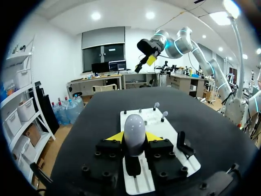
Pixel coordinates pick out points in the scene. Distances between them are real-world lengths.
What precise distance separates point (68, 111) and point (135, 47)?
2.66m

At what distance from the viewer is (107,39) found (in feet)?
7.45

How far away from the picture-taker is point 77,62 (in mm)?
2292

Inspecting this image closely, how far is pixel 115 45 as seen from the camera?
8.076ft

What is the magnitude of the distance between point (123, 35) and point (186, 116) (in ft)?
10.09

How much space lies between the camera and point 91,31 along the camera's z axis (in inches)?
79.41

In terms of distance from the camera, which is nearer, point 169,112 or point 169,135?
point 169,135

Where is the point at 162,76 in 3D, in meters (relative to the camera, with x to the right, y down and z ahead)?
(0.839, -0.704, 2.410)

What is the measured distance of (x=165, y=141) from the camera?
0.08 metres

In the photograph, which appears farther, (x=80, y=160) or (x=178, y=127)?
(x=178, y=127)

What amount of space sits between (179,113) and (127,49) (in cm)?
281.8

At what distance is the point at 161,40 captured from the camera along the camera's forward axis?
0.36 metres

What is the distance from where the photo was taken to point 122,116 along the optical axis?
31.5cm

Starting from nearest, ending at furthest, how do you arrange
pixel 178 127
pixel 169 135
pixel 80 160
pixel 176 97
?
pixel 80 160, pixel 169 135, pixel 178 127, pixel 176 97

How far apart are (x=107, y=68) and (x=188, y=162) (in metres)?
2.69

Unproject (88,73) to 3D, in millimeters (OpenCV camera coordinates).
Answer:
(-1573, -898, 2526)

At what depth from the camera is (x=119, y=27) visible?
2.16 metres

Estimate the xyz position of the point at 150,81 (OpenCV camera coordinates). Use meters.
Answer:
(0.382, -0.429, 1.970)

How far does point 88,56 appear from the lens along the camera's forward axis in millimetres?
2412

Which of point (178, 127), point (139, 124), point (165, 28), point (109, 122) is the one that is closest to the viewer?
point (139, 124)

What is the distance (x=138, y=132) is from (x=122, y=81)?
2.50 meters

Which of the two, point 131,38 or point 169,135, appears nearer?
point 169,135

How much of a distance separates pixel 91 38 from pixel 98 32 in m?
0.32
